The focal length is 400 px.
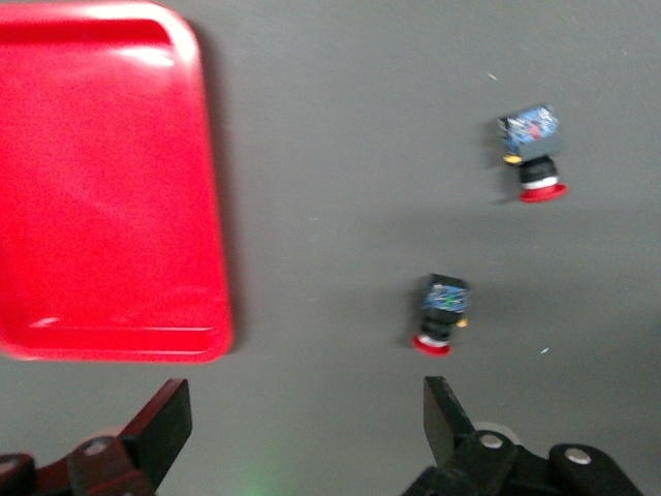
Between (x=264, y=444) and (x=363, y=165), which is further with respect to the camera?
(x=264, y=444)

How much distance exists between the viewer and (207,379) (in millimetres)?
454

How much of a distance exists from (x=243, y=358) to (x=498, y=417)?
11.52 inches

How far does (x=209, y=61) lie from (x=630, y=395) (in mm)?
538

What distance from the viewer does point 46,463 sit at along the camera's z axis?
51.2 cm

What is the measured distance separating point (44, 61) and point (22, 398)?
0.387m

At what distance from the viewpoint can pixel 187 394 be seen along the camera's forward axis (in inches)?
5.88

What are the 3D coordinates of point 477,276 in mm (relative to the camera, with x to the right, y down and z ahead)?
(142, 24, 394)

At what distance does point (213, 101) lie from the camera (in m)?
0.355

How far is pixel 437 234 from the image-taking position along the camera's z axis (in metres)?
0.382

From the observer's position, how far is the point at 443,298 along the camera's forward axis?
376 mm

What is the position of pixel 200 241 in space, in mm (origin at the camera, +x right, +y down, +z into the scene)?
(-132, -11, 398)

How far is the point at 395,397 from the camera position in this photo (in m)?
0.445

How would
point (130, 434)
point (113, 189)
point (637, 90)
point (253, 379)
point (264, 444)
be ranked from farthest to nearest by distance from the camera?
1. point (264, 444)
2. point (253, 379)
3. point (113, 189)
4. point (637, 90)
5. point (130, 434)

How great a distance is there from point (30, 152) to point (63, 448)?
1.212 feet

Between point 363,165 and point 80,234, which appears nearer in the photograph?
point 363,165

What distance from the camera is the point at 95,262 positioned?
0.413 meters

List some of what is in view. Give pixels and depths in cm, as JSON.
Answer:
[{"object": "red tray", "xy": [103, 176], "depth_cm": 38.2}, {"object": "red buttons", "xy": [433, 348], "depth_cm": 39.3}]
